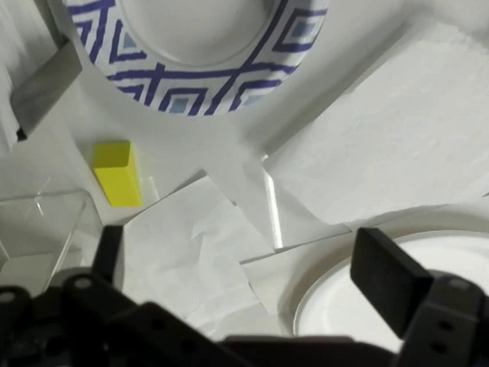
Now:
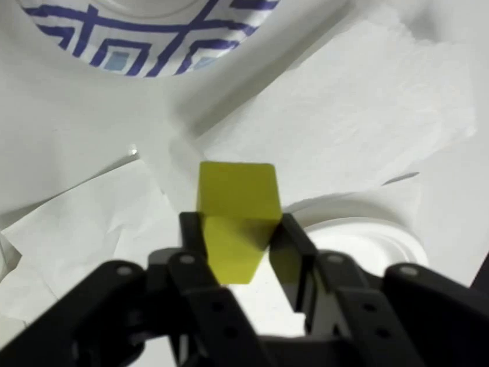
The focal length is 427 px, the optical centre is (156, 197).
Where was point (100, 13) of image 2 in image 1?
[166, 68]
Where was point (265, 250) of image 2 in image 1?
moved
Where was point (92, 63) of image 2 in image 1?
[160, 109]
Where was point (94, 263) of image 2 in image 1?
[187, 268]
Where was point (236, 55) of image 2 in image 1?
[293, 84]
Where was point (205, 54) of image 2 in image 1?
[252, 93]
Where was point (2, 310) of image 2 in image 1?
hidden
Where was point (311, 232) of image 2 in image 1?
[397, 245]
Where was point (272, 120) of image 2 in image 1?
[334, 141]
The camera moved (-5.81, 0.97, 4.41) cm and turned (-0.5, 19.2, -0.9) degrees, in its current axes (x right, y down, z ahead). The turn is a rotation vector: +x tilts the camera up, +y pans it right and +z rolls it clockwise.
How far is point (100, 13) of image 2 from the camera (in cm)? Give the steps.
Same point in image 1: (166, 68)
Lens distortion: small
Corrected for the turn = (166, 68) rotated by (0.5, -19.2, 0.9) degrees = (20, 56)
Shift in x = 20 − 100 = -80 px
Pixels from centre = 20 − 156 = -136 px
Depth = (focal length × move right − pixels from centre × move ahead) ÷ shift = (427 × (-5.81) − (-136) × 4.41) ÷ (-80) = (-2480.87 − (-599.76)) ÷ (-80) = -1881.11 ÷ (-80) = 23.5 cm
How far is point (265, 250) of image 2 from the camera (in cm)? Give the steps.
Same point in image 1: it moved, so can't triangulate
Estimated depth ≈ 17.0 cm
